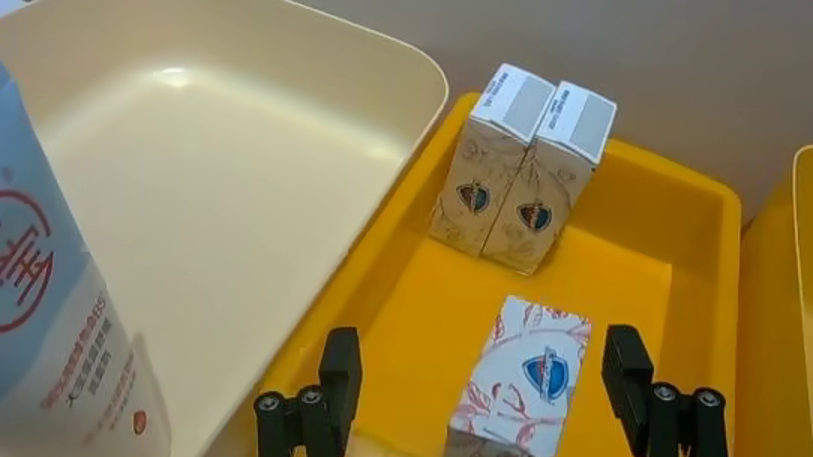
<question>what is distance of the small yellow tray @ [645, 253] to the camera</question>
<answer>About 39.3 centimetres</answer>
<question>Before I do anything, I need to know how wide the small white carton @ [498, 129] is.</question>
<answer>About 3.4 centimetres</answer>
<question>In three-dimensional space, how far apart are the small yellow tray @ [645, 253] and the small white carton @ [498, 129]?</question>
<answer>About 15.7 centimetres</answer>
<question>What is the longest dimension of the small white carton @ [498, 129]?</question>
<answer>About 11.1 centimetres</answer>
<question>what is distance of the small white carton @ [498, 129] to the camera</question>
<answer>About 29.9 centimetres</answer>
